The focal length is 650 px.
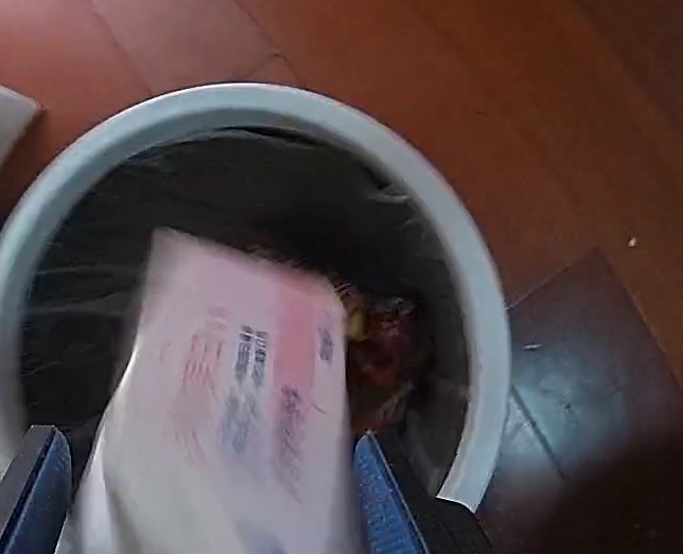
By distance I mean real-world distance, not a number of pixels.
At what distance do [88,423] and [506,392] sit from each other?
22.1cm

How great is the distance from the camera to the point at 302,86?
0.55 m

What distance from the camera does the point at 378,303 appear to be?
0.43 meters

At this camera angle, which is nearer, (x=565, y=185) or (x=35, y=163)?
(x=565, y=185)

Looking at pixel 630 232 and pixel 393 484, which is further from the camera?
pixel 630 232

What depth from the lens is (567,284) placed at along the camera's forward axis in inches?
19.67

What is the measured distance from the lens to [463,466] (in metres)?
0.25

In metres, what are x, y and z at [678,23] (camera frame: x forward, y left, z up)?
(0.495, -0.307, 0.216)

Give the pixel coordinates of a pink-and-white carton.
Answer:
[248,404]

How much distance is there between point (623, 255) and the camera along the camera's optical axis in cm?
49.3

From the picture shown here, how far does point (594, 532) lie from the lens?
0.48 metres

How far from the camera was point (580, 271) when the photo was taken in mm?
498

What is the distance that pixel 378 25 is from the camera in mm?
540

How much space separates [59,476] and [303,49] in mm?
504

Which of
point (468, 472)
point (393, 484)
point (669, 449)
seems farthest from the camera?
point (669, 449)

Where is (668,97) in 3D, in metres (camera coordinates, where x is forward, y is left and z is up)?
(0.494, -0.283, 0.147)

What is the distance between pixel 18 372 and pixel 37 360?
0.047 feet

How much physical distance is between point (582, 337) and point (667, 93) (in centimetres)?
21.7
